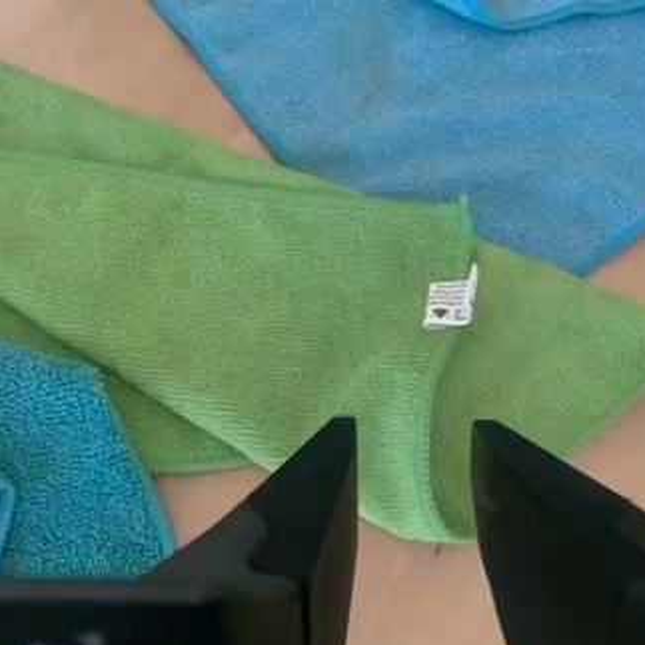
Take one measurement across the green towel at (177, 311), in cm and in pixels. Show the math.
True span: about 11.7 cm
Edges: (136, 436), (230, 152)
Span in the image = sqrt((230 - 136)^2 + (436 - 152)^2) = 299 px
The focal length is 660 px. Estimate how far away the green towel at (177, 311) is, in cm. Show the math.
Depth = focal length * true span / span in the image = 660 * 11.7 / 299 = 25.8 cm
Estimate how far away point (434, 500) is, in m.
0.229
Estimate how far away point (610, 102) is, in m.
0.286
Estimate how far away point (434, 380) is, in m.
0.231
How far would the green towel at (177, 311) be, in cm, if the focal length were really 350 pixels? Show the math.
Depth = focal length * true span / span in the image = 350 * 11.7 / 299 = 13.7 cm
